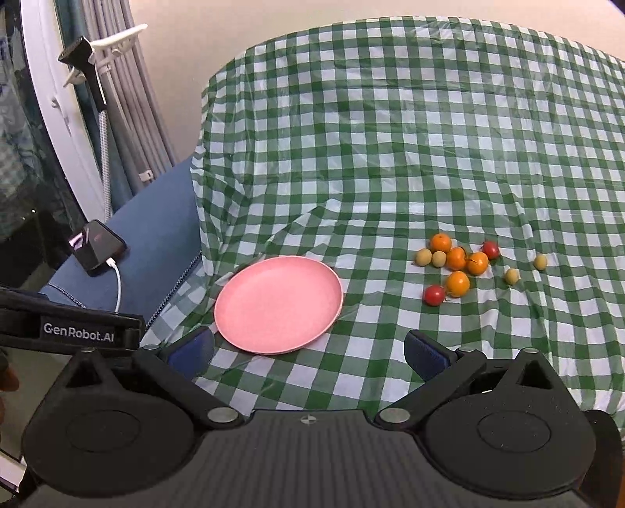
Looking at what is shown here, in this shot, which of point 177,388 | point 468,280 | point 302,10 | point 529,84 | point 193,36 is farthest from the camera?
point 193,36

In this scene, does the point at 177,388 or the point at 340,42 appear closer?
the point at 177,388

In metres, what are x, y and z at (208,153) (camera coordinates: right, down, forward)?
(-0.250, -0.261, 0.644)

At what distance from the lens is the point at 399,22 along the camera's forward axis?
1.694ft

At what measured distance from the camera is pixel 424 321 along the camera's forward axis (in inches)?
15.14

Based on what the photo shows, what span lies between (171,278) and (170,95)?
0.875 metres

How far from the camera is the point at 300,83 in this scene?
637 millimetres

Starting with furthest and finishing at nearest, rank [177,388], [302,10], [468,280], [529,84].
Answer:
1. [302,10]
2. [529,84]
3. [468,280]
4. [177,388]

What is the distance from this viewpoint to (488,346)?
0.313 meters

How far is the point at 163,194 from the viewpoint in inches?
20.70

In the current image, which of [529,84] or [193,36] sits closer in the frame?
[529,84]

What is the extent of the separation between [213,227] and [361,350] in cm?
36.4

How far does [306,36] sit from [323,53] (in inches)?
2.93

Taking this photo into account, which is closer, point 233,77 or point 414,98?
point 414,98

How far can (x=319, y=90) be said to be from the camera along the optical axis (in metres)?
0.632

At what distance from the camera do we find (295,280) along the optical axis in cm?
48.7

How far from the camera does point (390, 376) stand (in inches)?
12.90

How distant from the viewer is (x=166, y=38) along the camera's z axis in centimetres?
75.2

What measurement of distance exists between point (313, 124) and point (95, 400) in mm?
713

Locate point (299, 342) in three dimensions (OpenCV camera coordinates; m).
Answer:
(-0.016, 0.112, 0.392)

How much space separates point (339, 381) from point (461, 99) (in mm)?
661

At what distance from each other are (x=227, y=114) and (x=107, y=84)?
436 millimetres

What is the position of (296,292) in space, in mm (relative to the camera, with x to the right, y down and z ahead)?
(-23, 50, 469)
